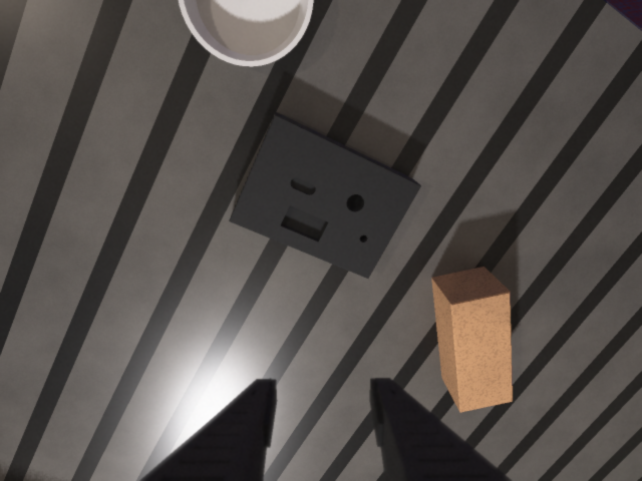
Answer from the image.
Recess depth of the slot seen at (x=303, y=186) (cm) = 0.3
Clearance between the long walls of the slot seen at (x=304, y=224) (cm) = 1.6
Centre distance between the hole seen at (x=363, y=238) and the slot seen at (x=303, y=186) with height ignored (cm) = 5.8
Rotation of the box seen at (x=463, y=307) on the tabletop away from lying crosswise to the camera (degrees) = 79
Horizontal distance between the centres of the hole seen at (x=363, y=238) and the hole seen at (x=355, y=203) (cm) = 2.7
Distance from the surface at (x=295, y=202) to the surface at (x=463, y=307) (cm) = 14.1
